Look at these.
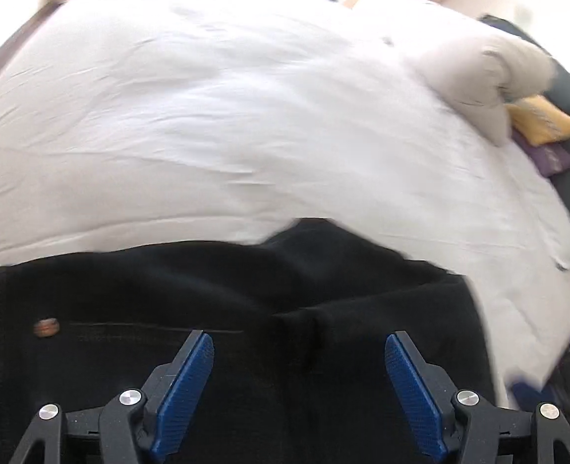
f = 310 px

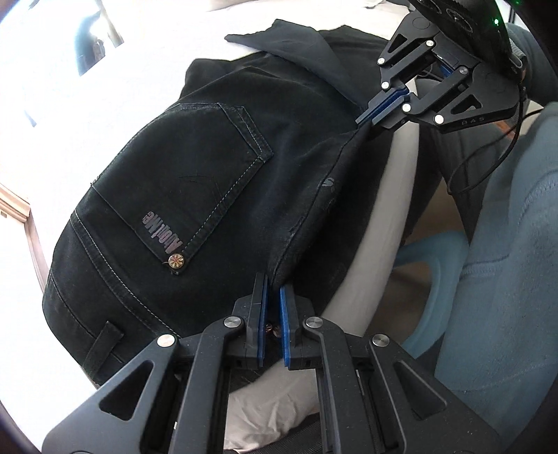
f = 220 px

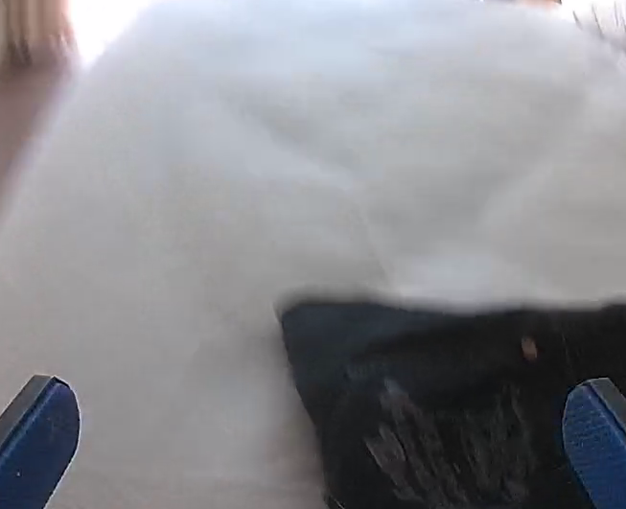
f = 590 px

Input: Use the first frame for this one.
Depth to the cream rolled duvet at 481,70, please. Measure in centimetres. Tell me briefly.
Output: Looks like 85.7 centimeters.
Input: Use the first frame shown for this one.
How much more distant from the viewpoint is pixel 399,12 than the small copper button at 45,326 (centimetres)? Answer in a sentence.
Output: My estimate is 104.4 centimeters.
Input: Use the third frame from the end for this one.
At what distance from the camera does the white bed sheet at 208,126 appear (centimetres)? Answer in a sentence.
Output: I'd estimate 29.1 centimeters.
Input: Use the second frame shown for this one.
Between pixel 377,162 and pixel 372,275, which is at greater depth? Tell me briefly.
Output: Looks like pixel 377,162.
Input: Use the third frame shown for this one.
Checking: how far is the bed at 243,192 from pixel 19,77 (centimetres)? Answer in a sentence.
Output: It's about 198.2 centimeters.
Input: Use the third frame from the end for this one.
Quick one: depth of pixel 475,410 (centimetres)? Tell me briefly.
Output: Approximately 5.7 centimeters.
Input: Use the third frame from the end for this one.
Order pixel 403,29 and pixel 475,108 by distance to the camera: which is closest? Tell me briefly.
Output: Pixel 475,108, I think.
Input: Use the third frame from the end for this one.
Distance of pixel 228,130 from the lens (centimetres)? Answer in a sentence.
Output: It's roughly 30.2 centimeters from the lens.
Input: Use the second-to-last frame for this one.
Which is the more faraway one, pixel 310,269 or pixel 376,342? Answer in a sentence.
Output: It would be pixel 310,269.
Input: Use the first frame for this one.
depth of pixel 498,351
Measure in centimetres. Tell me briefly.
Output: Somewhere near 34.5 centimeters.
